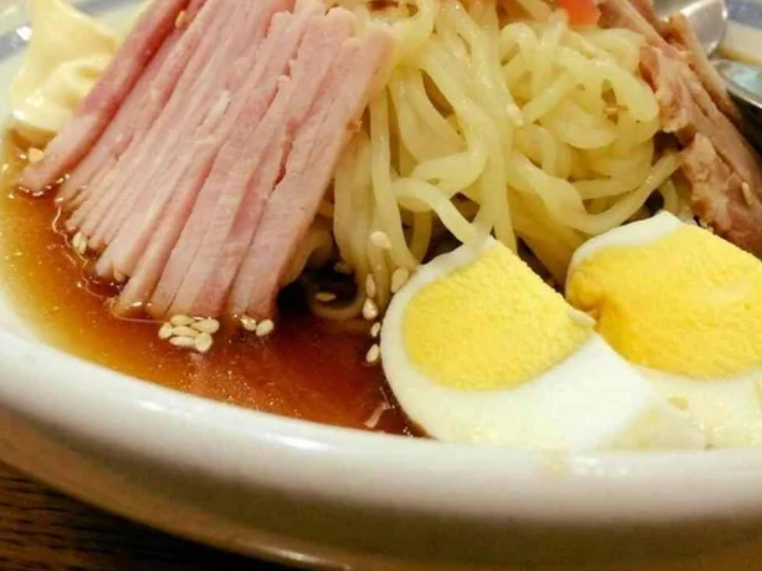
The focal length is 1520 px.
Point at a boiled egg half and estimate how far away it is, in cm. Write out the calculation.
Position in the image: (514, 364)
Endpoints: (390, 305), (699, 446)
Size in pixels = sqrt((699 - 390)^2 + (446 - 305)^2) = 340 px
Actual size ≈ 6.2 cm
Depth = focal length * actual size / size in pixels = 1520 * 6.2 / 340 = 27.7 cm
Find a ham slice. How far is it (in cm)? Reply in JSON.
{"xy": [191, 116], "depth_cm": 32.5}
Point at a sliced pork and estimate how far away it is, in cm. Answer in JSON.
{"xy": [214, 137], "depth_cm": 31.7}
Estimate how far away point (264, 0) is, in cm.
32.3
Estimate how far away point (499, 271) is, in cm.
29.7
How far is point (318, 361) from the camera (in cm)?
31.2
